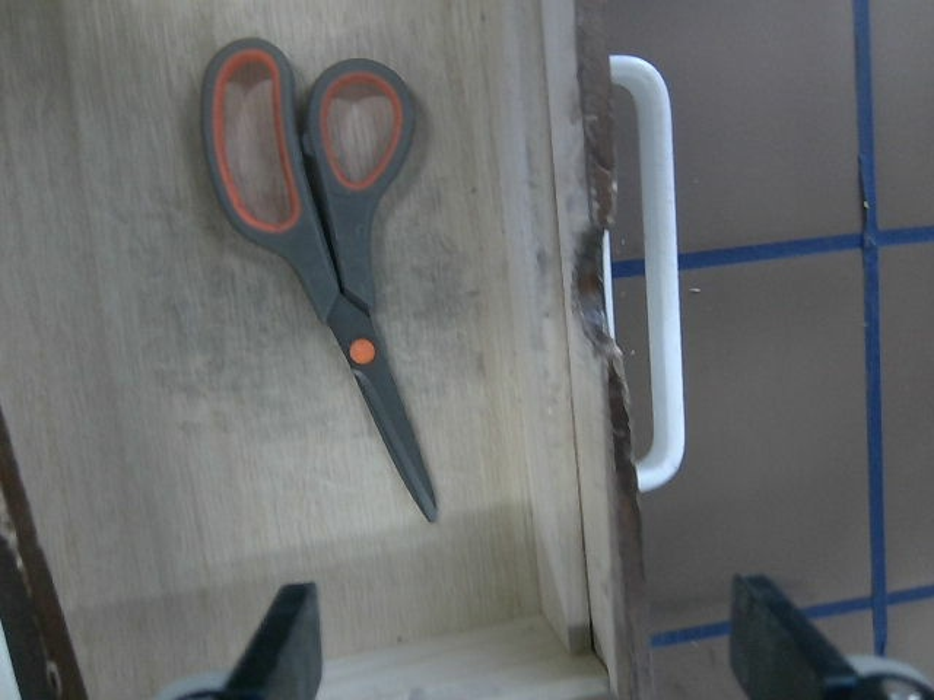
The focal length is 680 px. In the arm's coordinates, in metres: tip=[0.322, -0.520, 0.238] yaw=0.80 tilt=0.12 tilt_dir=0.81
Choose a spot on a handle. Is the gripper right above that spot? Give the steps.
Handle: pixel (631, 72)
Spot straight below the gripper: (463, 458)
Gap right in the picture ≈ 0.059 m
Gap up in the picture ≈ 0.146 m
Picture right, in the arm's axes = (cos(yaw), sin(yaw)) = (cos(0.80), sin(0.80)) = (0.697, 0.717)
Picture up, in the arm's axes = (-sin(yaw), cos(yaw)) = (-0.717, 0.697)
Move = gap right · picture right + gap up · picture up = 0.059 · (0.697, 0.717) + 0.146 · (-0.717, 0.697) = (-0.064, 0.144) m
New position = tip + move = (0.322, -0.520) + (-0.064, 0.144) = (0.258, -0.376) m
Distance to move = √((-0.064)² + 0.144²) = 0.158 m
Lined up (within 0.02 m)? 0.158 ≥ 0.02, so no
